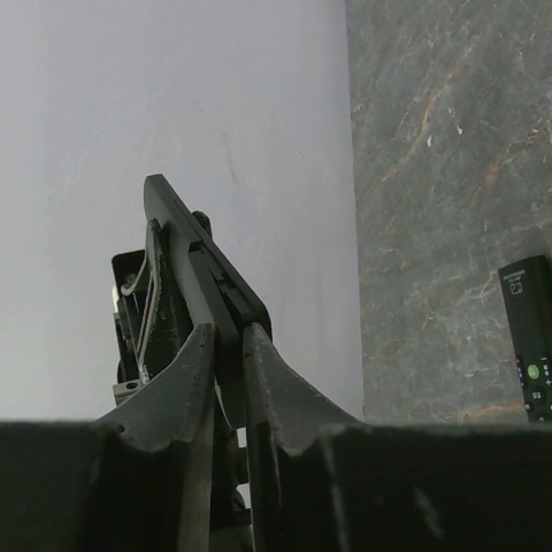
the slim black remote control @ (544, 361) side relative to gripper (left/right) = Right
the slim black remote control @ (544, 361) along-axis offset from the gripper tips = 7.1 cm
